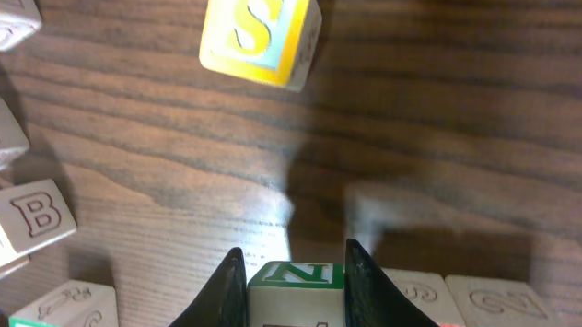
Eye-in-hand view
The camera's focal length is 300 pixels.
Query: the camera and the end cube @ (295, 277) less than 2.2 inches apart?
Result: nope
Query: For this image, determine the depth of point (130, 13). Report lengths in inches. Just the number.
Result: 5.0
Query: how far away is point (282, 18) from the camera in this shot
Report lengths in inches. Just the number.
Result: 3.4
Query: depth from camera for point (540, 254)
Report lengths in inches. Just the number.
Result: 4.3
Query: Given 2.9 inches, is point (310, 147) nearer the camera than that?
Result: nope
